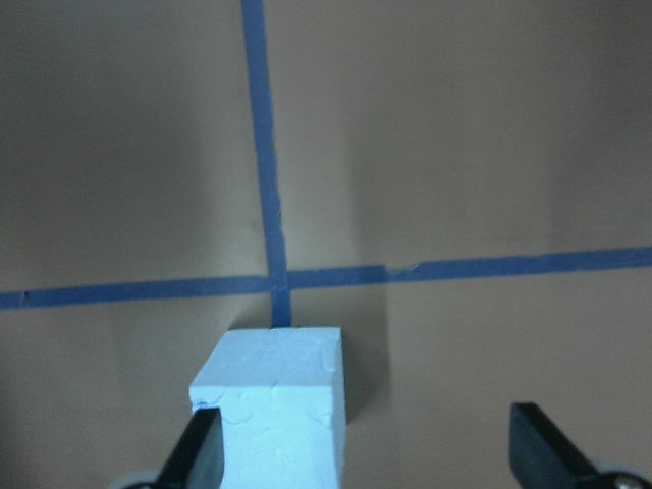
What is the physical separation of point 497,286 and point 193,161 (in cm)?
16.1

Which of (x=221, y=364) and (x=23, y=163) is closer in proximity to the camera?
(x=221, y=364)

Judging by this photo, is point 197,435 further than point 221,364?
No

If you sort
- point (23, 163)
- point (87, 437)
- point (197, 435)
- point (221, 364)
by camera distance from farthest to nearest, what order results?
point (87, 437) → point (23, 163) → point (221, 364) → point (197, 435)

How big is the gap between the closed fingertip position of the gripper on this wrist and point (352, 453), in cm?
11.6

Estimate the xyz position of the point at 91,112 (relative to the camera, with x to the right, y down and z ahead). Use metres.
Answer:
(-0.116, -0.062, 0.227)

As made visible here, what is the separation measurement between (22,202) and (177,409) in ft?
0.447

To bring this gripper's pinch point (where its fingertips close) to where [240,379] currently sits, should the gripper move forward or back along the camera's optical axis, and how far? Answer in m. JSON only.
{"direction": "forward", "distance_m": 0.038}

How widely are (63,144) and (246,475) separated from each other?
0.178 m

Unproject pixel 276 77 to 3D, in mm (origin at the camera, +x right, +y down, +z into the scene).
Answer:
(-26, -75, 217)

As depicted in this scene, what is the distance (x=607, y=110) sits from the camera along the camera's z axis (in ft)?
0.690

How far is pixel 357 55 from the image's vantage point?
21.2 cm

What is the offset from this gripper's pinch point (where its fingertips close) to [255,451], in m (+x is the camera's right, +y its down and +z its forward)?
(-0.042, 0.026, 0.033)

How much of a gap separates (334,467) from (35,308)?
18.1 cm

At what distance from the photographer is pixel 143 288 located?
0.808 ft

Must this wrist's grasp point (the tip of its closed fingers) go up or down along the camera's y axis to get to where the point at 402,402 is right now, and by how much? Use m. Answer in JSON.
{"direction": "down", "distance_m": 0.026}

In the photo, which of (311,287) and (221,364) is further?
(311,287)

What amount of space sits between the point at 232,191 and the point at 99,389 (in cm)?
13.8

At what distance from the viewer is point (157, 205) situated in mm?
235

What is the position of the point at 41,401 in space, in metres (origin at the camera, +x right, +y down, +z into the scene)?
(-0.166, 0.092, 0.267)

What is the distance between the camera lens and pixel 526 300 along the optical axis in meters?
0.233

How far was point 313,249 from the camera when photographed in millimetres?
235

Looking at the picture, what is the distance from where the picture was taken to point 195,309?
24.7 cm

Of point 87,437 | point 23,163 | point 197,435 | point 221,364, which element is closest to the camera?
point 197,435

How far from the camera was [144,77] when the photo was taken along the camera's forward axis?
221 mm

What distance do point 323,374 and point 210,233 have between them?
0.091 metres

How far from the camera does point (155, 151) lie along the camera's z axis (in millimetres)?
229
